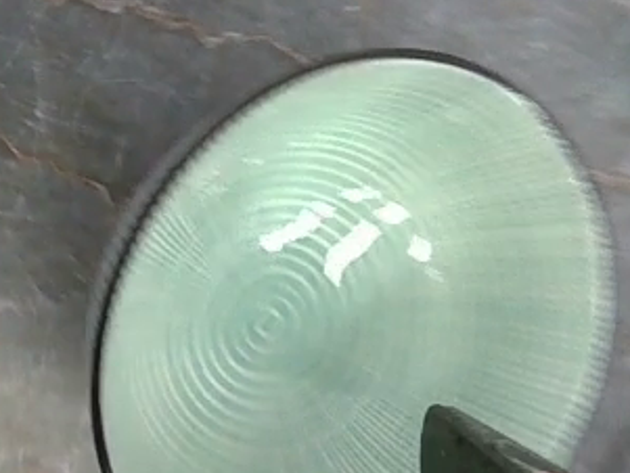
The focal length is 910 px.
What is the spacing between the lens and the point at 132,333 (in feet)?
0.51

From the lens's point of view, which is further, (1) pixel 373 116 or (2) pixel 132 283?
(1) pixel 373 116

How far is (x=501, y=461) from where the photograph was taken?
0.387 ft

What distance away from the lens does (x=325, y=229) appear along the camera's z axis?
0.644 ft

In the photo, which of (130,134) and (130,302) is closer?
(130,302)

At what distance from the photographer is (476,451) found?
4.94 inches

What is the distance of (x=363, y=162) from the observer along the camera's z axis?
183 mm

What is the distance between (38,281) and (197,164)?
0.07m

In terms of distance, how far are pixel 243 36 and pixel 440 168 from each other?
2.27 inches

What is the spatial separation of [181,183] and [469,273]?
0.08 metres

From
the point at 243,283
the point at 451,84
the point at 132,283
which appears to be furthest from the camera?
the point at 243,283

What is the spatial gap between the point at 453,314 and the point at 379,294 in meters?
0.02

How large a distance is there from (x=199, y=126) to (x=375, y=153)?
0.05 metres

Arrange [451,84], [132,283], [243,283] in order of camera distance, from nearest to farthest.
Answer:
[132,283], [451,84], [243,283]

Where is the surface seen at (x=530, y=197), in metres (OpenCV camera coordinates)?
(0.042, -0.007, 0.190)

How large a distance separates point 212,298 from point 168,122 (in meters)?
0.04

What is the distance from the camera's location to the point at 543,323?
0.20m

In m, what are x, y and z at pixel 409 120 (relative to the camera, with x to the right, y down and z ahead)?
(0.016, -0.021, 0.175)

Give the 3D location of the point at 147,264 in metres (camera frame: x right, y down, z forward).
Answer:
(-0.029, 0.005, 0.152)

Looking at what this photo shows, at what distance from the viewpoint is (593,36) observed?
10.35 inches

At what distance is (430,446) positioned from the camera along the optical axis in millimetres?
145

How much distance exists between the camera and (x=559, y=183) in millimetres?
188

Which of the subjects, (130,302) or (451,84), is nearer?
(130,302)
